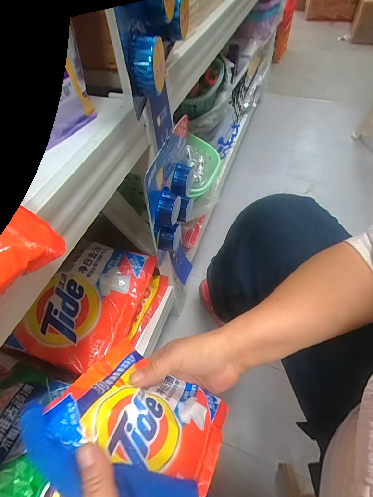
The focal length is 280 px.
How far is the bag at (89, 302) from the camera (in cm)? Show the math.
Endpoints: (132, 252), (50, 363)
Real size ≈ 27.0 cm
Apparent size = √((132 − 50)² + (363 − 252)²) = 138 px
Depth = focal length × real size ÷ apparent size = 280 × 27.0 ÷ 138 = 54.8 cm
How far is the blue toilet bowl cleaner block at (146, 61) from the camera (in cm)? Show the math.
Endpoints: (142, 34), (146, 97)
Real size ≈ 6.3 cm
Apparent size = √((146 − 142)² + (97 − 34)²) = 63 px
Depth = focal length × real size ÷ apparent size = 280 × 6.3 ÷ 63 = 28.0 cm
